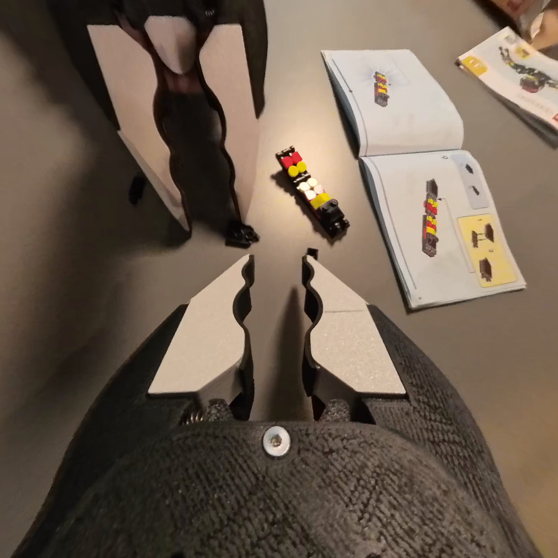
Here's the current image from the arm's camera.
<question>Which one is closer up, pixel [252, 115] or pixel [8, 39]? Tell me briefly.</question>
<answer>Of pixel [252, 115] and pixel [8, 39], the one in front from the camera's view is pixel [252, 115].</answer>
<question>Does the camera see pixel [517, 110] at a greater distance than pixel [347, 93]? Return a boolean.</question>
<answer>True</answer>
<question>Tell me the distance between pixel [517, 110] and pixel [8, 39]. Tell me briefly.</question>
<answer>The vector from pixel [517, 110] to pixel [8, 39] has a length of 476 millimetres.</answer>
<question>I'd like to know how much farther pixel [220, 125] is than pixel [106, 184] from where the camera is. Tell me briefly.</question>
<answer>The camera's distance to pixel [220, 125] is greater than its distance to pixel [106, 184] by 26 millimetres.</answer>
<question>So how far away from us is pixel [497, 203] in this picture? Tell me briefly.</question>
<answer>In this image, the depth of pixel [497, 203] is roughly 209 millimetres.</answer>
